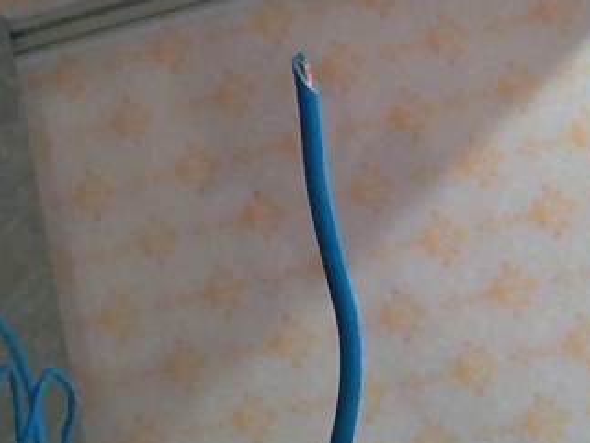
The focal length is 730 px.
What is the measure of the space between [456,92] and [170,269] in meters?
0.38

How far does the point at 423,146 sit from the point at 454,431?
12.23 inches

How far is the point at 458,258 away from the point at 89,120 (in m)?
0.45

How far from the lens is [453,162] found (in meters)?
0.79

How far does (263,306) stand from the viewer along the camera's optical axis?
0.81 m

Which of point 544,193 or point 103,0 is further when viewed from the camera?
point 103,0

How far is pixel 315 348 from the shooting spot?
795 mm

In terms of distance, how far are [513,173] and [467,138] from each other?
6.3 centimetres

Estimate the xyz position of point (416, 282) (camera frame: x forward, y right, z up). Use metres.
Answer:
(0.783, 0.133, -0.066)

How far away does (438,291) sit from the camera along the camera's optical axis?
77.8cm

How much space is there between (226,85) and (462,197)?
29.4 cm

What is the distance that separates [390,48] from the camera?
2.637 ft

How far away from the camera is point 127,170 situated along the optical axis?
2.768 feet

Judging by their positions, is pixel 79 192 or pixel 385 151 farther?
pixel 79 192

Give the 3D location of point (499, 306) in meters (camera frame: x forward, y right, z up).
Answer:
(0.767, 0.220, -0.091)

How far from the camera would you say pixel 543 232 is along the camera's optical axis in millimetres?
764

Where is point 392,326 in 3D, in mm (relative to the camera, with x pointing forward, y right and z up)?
(783, 107, -114)

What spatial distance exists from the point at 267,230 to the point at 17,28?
0.37m

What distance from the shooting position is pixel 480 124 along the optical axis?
2.567 ft

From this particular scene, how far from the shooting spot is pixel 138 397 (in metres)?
0.82
